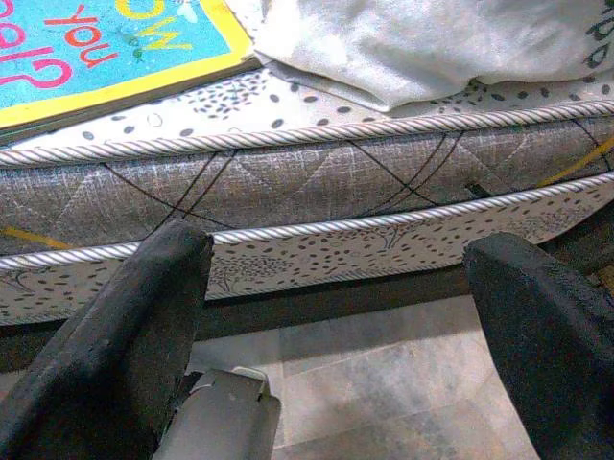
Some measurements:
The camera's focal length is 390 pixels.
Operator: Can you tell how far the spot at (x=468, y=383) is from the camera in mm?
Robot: 571
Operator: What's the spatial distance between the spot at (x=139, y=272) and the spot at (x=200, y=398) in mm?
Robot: 206
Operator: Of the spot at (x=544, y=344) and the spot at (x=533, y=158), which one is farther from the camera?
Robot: spot at (x=533, y=158)
